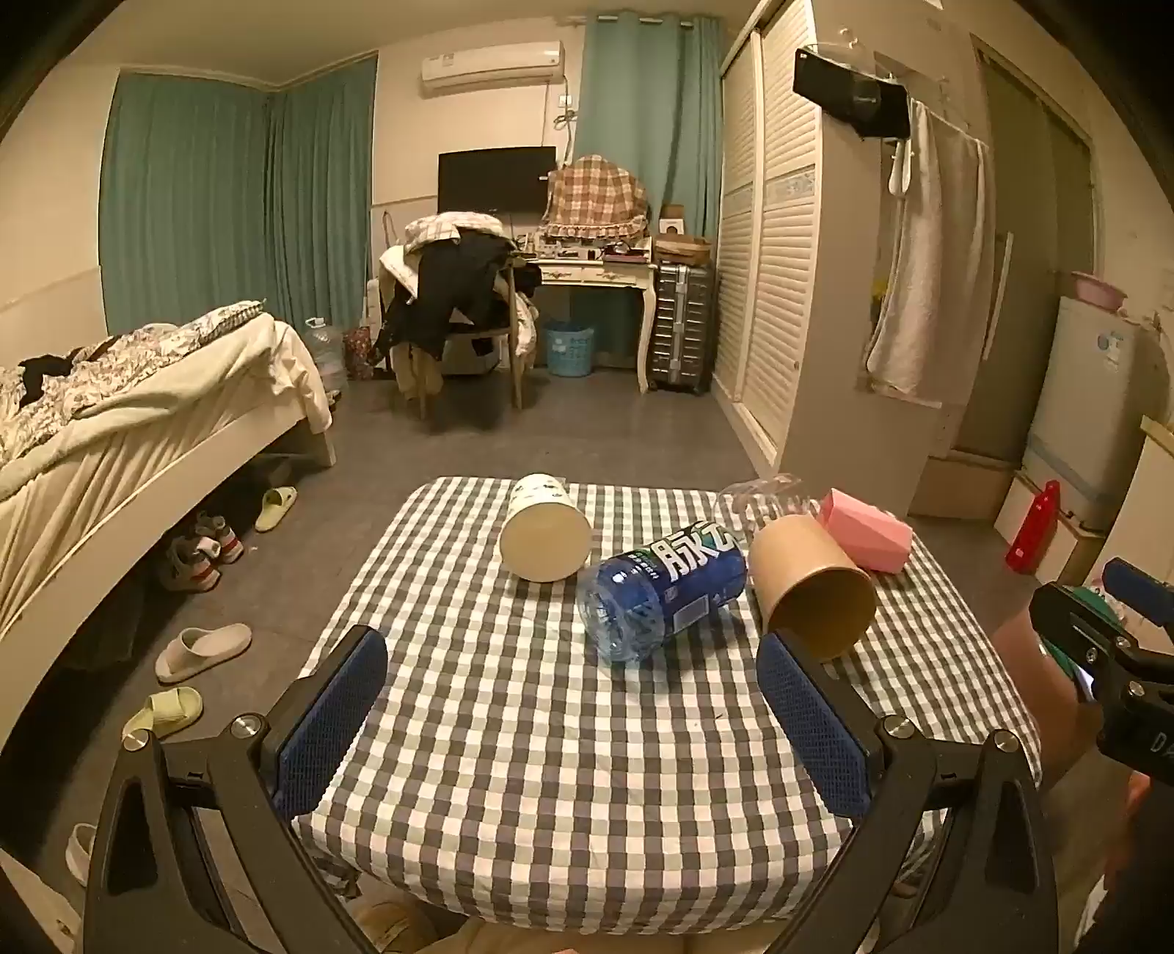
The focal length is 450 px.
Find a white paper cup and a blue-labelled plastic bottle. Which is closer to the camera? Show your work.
White paper cup: pixel (544, 544), depth ≈ 34.4 cm
Blue-labelled plastic bottle: pixel (637, 597), depth ≈ 26.6 cm
Comparison: 26.6 < 34.4
Closer to the camera: blue-labelled plastic bottle
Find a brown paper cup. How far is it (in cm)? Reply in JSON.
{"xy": [805, 607], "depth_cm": 31.8}
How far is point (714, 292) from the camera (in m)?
2.310
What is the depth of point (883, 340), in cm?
105.6
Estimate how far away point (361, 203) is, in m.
2.374
